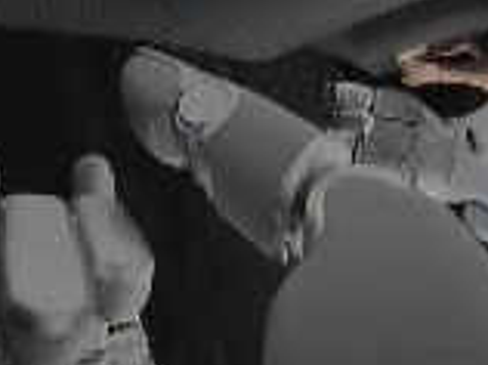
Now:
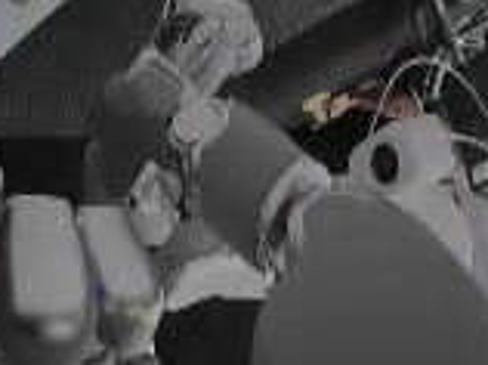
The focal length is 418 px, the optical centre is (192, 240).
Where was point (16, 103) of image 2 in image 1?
[200, 20]
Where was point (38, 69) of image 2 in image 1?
out of view
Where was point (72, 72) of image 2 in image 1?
[253, 2]
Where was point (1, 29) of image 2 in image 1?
out of view
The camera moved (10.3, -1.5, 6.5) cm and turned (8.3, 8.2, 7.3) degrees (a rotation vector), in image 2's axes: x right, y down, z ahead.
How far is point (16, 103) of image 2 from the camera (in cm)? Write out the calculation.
In image 1: (200, 20)
Lens distortion: too large to triangulate
Depth by eye ~ 39.7 cm
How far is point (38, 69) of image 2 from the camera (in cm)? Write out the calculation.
In image 1: out of view, so can't triangulate
Depth by eye ~ 36.0 cm
